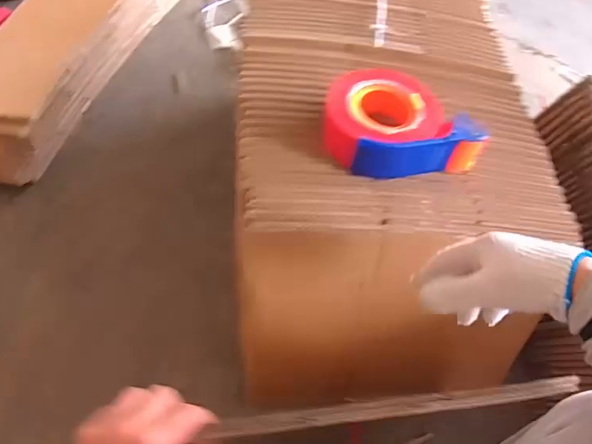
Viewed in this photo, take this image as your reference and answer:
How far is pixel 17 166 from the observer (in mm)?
753

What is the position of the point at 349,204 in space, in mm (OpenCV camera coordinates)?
(55, -18, 500)

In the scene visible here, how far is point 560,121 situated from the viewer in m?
0.68

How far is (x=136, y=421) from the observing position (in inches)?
11.71

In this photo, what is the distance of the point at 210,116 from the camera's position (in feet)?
3.18

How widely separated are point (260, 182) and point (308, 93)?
0.464 feet

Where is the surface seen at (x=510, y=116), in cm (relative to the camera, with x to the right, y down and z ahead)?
(28.0, -15.2, 59.5)

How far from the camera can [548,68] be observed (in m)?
1.18

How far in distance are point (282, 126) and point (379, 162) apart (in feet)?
0.40

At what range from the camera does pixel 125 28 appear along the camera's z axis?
92.6 centimetres

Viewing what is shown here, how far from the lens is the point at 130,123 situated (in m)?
0.91

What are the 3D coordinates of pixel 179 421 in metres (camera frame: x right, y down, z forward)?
(-0.085, 0.137, 0.312)

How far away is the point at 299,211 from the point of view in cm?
48.9

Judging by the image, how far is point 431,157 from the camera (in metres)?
0.51
